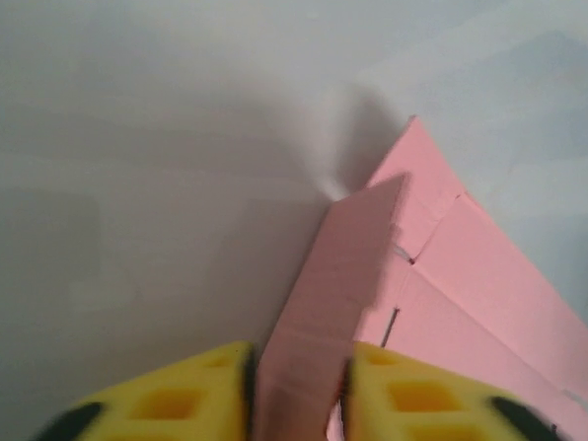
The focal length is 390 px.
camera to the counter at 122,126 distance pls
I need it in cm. Approx. 9.4 centimeters
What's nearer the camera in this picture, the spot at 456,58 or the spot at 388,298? The spot at 388,298
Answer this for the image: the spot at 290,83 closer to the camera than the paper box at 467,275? Yep
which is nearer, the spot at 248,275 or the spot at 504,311 The spot at 248,275
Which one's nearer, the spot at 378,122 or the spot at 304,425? The spot at 304,425
